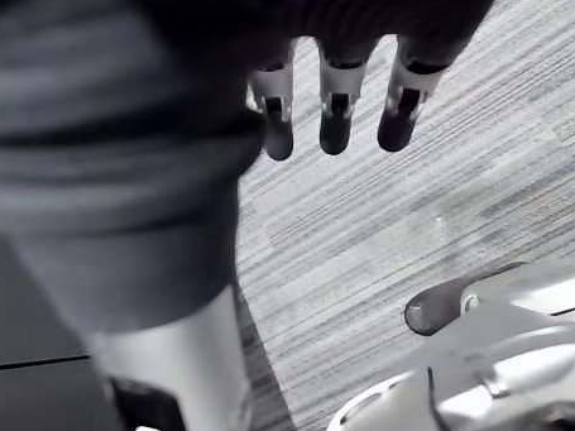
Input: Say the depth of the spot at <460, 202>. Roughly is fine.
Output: About 54 centimetres.
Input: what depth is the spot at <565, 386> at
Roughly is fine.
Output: About 11 centimetres.
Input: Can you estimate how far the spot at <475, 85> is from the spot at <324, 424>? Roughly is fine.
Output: About 56 centimetres.
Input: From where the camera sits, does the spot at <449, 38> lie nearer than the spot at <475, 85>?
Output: Yes.
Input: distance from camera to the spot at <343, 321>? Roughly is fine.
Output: About 58 centimetres.
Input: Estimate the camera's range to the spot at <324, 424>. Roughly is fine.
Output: About 58 centimetres.
